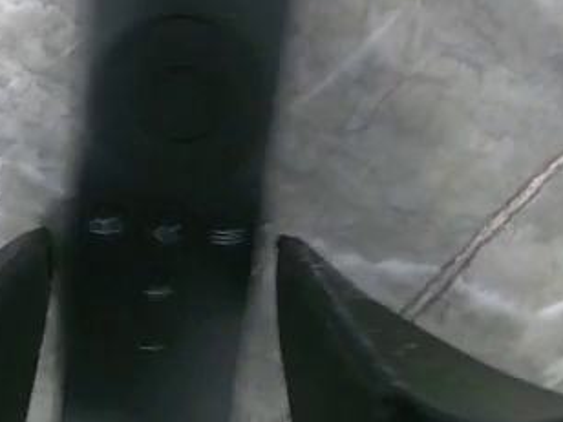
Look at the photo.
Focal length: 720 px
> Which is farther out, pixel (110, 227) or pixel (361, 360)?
Pixel (110, 227)
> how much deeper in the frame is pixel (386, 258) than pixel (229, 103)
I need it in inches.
0.9 in
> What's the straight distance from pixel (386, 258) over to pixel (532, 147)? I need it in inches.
1.5 in
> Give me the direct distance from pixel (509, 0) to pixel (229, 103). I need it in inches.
2.4 in
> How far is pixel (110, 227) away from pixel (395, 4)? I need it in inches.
2.9 in
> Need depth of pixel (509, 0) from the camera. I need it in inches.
5.8 in
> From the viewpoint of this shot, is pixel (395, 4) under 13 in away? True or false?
True
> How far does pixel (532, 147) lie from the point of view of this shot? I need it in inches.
6.3 in
